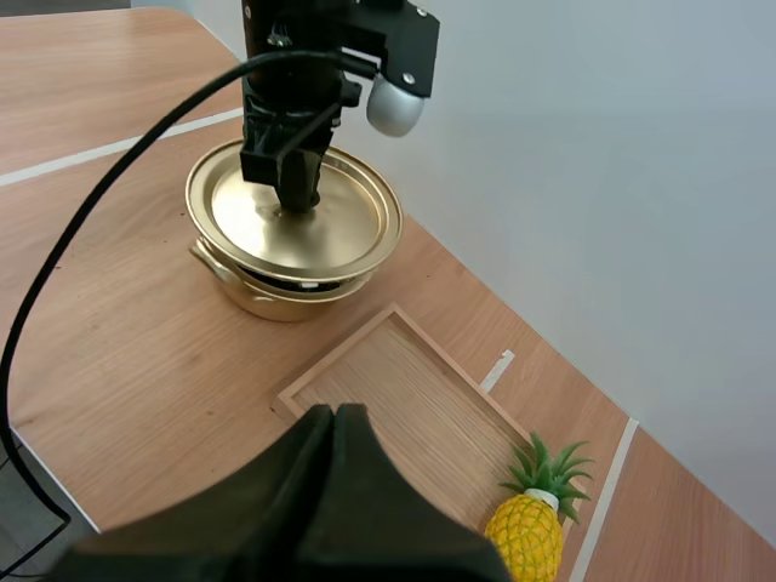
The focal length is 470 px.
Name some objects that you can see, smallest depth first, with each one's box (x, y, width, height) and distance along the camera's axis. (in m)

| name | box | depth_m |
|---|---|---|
| yellow toy pineapple | [485, 433, 107, 149] | 0.351 |
| gold metal pot | [190, 238, 181, 83] | 0.390 |
| wooden tray | [273, 306, 257, 225] | 0.435 |

